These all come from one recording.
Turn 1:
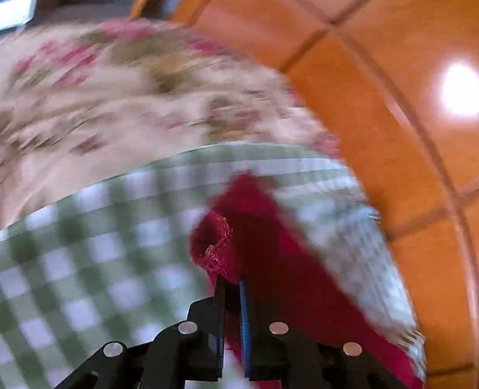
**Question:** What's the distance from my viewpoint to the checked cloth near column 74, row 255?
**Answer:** Approx. 3.3 in

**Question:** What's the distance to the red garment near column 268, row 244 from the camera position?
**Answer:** Approx. 6.4 in

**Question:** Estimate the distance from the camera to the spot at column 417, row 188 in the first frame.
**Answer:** Approx. 13.2 in

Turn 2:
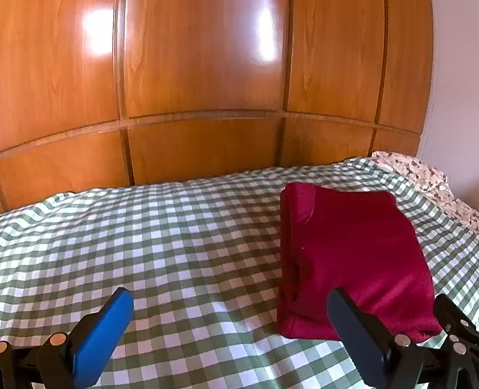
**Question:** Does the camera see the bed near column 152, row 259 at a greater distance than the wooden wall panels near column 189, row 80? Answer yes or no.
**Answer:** No

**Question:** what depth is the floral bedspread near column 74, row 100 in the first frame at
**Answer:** Approx. 4.6 in

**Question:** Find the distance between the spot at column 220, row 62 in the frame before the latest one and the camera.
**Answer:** Approx. 9.6 in

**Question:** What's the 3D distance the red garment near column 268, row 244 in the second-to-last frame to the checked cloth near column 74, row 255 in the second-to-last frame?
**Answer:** Approx. 4.8 in

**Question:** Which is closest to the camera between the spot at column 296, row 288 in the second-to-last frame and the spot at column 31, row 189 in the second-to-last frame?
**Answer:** The spot at column 31, row 189 in the second-to-last frame

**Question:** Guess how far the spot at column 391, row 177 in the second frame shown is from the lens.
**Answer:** Approx. 22.7 in

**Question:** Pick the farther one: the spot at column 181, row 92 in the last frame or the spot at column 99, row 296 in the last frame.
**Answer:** The spot at column 181, row 92 in the last frame

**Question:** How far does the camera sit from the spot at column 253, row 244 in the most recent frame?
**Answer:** Approx. 13.3 in

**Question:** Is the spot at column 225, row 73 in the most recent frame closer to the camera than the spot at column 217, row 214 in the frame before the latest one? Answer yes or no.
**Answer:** No

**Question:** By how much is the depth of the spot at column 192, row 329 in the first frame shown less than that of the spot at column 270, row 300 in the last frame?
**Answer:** 7.0 in

